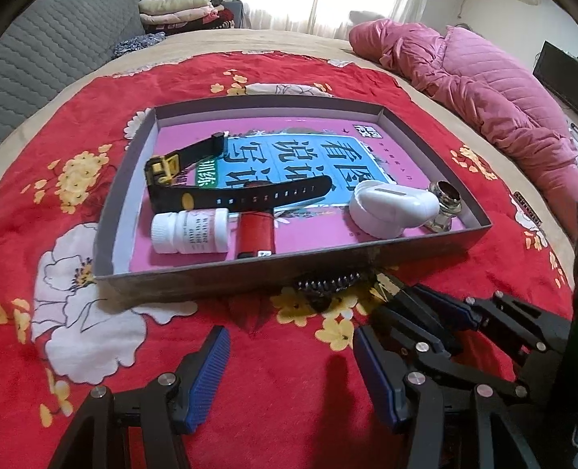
Q1. What's the 3D distance the point at (x=441, y=88) to the point at (x=227, y=165)?
A1. 77.3 centimetres

Q2. What's the 3D distance the point at (x=466, y=227) to the point at (x=113, y=299)?
A2. 29.3 centimetres

Q3. What's the 3D distance the point at (x=312, y=89) to the point at (x=162, y=271)?
A3. 36.0 centimetres

Q4. If I'm looking through this camera, how far away is the point at (x=162, y=271)?
A4. 10.9 centimetres

Q5. Please tell me the depth of the point at (x=113, y=299) as seen from the camera.
A5. 11.5 centimetres

Q6. What is the distance between the camera and the point at (x=161, y=188)?
A6. 13.6 centimetres

